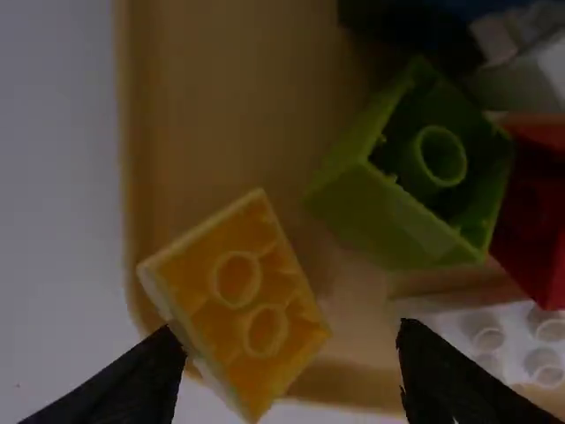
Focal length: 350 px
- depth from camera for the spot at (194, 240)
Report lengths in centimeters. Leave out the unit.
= 7.4
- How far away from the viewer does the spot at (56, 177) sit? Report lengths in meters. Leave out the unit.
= 0.101
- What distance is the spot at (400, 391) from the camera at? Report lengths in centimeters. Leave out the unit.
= 11.7
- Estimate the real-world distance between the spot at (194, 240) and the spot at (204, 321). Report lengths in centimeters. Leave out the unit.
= 1.8
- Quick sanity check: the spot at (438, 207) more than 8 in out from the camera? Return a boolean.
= false
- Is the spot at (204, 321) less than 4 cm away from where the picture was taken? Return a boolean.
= false
